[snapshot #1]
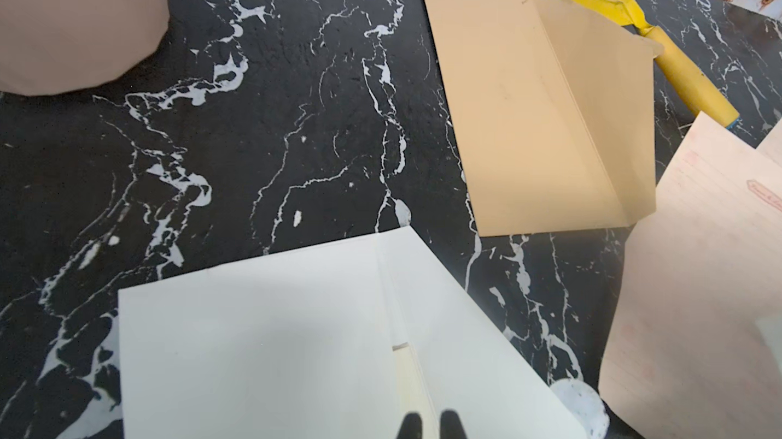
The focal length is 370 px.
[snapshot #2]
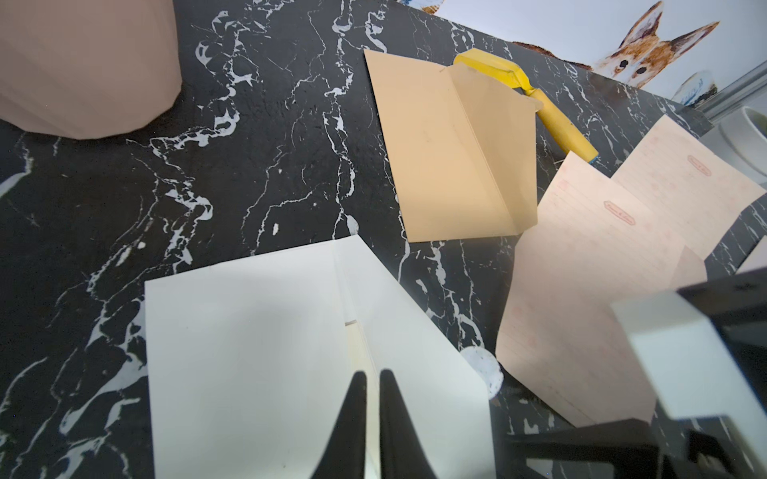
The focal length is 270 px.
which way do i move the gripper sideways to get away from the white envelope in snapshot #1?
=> Right.
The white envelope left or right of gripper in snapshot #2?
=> Left.
